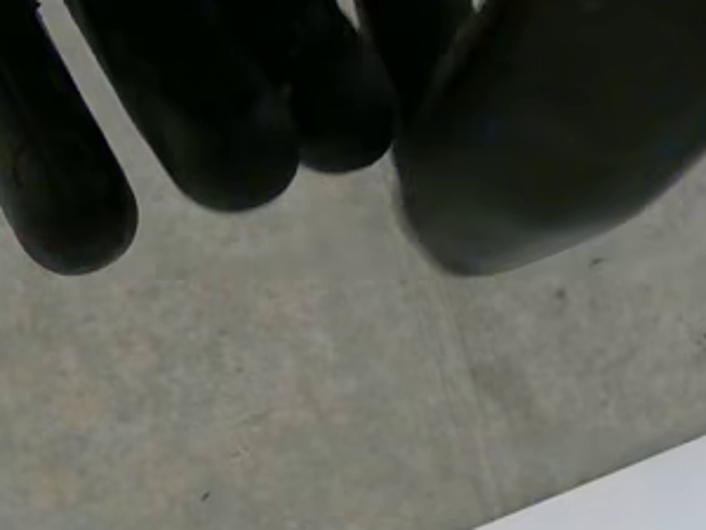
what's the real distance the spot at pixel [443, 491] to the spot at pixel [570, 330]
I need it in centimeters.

16.0 cm

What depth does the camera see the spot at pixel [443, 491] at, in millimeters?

720 mm

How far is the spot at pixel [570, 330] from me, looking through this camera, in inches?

28.8 in

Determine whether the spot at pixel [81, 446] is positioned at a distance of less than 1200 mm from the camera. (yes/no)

Yes

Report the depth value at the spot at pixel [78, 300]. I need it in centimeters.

65.0 cm

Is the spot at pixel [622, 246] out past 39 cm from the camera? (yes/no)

Yes

